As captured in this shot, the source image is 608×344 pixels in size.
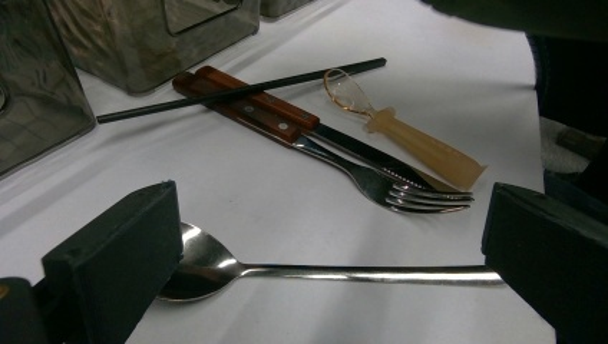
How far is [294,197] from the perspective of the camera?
0.572 feet

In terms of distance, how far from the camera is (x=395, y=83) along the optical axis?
0.274 m

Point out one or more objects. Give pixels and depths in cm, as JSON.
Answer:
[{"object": "fork", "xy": [400, 192], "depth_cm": 18.1}, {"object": "translucent amber utensil", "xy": [422, 146], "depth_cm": 20.1}, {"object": "steel spoon", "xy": [337, 273], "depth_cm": 14.6}, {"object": "wooden-handled knife", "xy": [293, 113], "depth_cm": 20.6}]

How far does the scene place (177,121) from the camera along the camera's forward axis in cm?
20.2

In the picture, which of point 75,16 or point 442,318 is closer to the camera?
point 442,318

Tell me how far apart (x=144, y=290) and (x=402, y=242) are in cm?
12.9

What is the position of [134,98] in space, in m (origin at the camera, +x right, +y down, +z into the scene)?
(-0.116, -0.051, 0.211)

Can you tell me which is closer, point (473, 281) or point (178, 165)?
point (473, 281)

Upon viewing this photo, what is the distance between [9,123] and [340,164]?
16.9 cm

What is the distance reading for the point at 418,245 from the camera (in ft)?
0.538

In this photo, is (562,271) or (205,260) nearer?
(562,271)

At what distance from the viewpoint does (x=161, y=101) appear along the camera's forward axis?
21.3cm

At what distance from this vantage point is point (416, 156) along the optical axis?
0.666 ft

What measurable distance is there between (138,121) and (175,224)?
0.145 metres

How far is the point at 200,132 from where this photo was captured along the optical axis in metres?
0.198

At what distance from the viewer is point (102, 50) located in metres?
0.195

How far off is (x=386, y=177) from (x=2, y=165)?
20.2cm

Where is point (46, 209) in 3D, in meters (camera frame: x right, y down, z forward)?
(-0.123, 0.018, 0.148)
